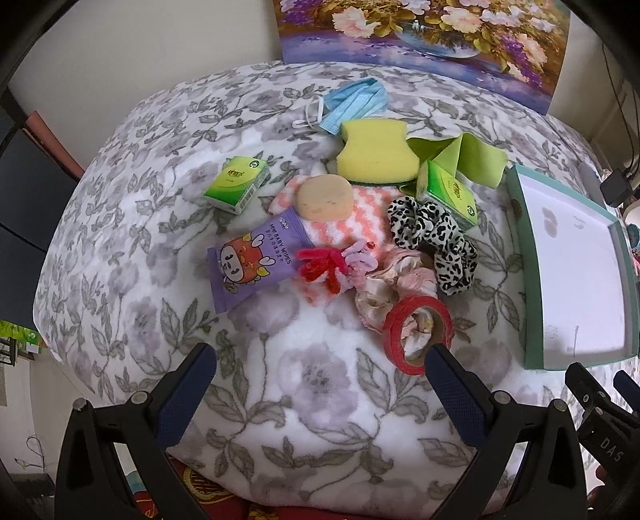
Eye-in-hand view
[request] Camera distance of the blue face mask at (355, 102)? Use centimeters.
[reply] 22.5 centimeters.
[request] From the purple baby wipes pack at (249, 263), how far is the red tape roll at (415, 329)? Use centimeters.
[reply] 14.2 centimeters.
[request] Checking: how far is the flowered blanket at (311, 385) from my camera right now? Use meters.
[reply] 0.184 meters.
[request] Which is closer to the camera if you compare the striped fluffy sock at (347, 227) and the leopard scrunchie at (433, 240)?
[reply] The leopard scrunchie.
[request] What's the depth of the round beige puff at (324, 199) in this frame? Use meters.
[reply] 0.189 meters.
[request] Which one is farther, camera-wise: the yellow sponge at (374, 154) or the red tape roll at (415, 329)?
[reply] The yellow sponge.
